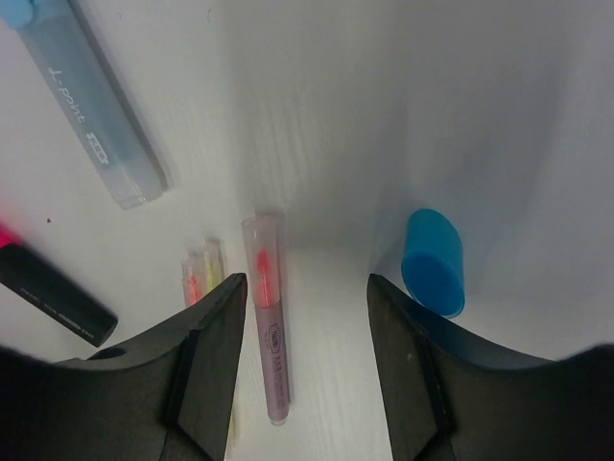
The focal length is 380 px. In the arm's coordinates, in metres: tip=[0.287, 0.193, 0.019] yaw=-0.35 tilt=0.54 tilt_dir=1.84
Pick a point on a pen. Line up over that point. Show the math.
Pen: pixel (259, 230)
Where the gripper would land: (315, 269)
Error right in the picture ~ -0.023 m
Error up in the picture ~ 0.017 m
Picture right, in the arm's axes = (cos(yaw), sin(yaw)) = (cos(-0.35), sin(-0.35)) = (0.939, -0.343)
Picture up, in the arm's axes = (-sin(yaw), cos(yaw)) = (0.343, 0.939)
Move = error right * picture right + error up * picture up = -0.023 * (0.939, -0.343) + 0.017 * (0.343, 0.939) = (-0.016, 0.024) m
Goal = tip + move = (0.287, 0.193) + (-0.016, 0.024) = (0.271, 0.217) m
Length of the move = sqrt((-0.016)**2 + 0.024**2) = 0.029 m
Lined up before moving (within 0.02 m)? 0.029 >= 0.02, so no
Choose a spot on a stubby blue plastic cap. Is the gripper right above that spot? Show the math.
Stubby blue plastic cap: pixel (432, 266)
Where the gripper would land: (315, 269)
Error right in the picture ~ 0.046 m
Error up in the picture ~ 0.024 m
Picture right, in the arm's axes = (cos(yaw), sin(yaw)) = (cos(-0.35), sin(-0.35)) = (0.939, -0.343)
Picture up, in the arm's axes = (-sin(yaw), cos(yaw)) = (0.343, 0.939)
Move = error right * picture right + error up * picture up = 0.046 * (0.939, -0.343) + 0.024 * (0.343, 0.939) = (0.051, 0.007) m
Goal = tip + move = (0.287, 0.193) + (0.051, 0.007) = (0.338, 0.200) m
Length of the move = sqrt(0.051**2 + 0.007**2) = 0.051 m
Lined up (within 0.02 m)? 0.051 >= 0.02, so no
